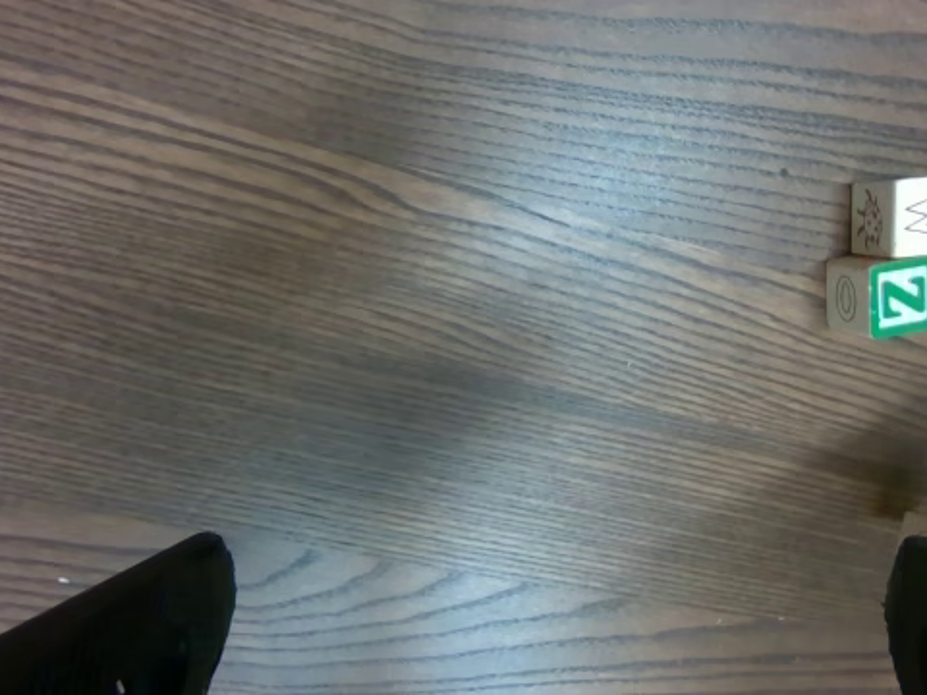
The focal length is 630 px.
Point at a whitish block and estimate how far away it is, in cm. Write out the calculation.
Location: (906, 209)
Edges: (904, 180), (911, 255)
Size in pixels = sqrt((911 - 904)^2 + (255 - 180)^2) = 75 px
Physical size ≈ 2.9 cm
Depth = focal length * physical size / size in pixels = 630 * 2.9 / 75 = 24.4 cm
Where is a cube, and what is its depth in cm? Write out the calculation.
Location: (881, 290)
Edges: (882, 259), (882, 338)
Size in pixels = 338 - 259 = 79 px
Physical size ≈ 3.2 cm
Depth = focal length * physical size / size in pixels = 630 * 3.2 / 79 = 25.5 cm
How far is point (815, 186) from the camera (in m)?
0.266
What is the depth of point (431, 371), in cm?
25.7
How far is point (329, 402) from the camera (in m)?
0.253
